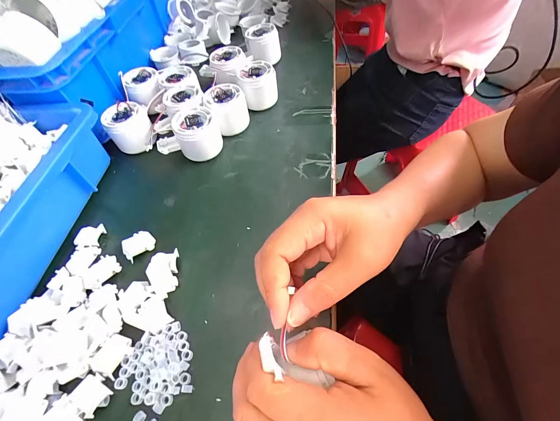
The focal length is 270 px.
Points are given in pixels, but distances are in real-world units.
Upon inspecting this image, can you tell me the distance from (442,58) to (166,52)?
22.14 inches

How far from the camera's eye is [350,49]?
5.403 feet

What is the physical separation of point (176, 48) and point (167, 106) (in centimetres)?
22.6

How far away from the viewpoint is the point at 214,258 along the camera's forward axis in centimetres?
29.7

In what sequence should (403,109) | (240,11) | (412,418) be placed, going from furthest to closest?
(403,109) > (240,11) > (412,418)

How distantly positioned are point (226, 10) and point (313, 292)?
1.950ft

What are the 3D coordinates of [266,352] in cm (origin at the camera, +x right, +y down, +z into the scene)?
(-0.8, 8.8, 17.0)

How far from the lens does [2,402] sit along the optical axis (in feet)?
0.749

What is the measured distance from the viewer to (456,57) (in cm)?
58.2

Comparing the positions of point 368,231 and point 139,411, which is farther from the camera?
point 139,411

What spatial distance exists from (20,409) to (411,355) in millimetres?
374

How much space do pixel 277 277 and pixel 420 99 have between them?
67.2cm

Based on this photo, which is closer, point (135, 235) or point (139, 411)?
point (139, 411)

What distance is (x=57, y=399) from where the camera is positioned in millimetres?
229

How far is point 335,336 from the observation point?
0.557 feet

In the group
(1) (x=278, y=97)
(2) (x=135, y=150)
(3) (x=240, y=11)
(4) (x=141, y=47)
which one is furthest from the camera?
(3) (x=240, y=11)

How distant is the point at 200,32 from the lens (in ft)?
1.681

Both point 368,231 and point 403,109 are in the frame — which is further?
point 403,109

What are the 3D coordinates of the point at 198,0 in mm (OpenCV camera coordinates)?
(-182, -468, 610)

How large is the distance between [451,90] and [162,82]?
0.640 metres

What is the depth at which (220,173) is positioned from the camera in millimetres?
359

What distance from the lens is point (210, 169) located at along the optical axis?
0.363m

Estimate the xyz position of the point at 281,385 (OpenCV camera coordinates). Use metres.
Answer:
(0.001, 0.100, 0.157)
